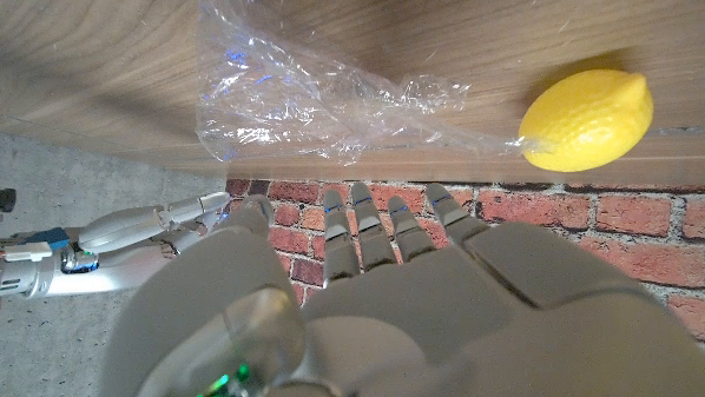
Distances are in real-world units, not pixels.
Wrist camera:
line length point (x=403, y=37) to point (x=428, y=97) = 7.2 centimetres
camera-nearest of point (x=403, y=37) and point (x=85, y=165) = point (x=403, y=37)
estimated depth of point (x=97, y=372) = 69.4 centimetres
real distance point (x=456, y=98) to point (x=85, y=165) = 90.1 centimetres
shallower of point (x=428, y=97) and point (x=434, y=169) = point (x=428, y=97)
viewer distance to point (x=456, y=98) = 22.4 centimetres
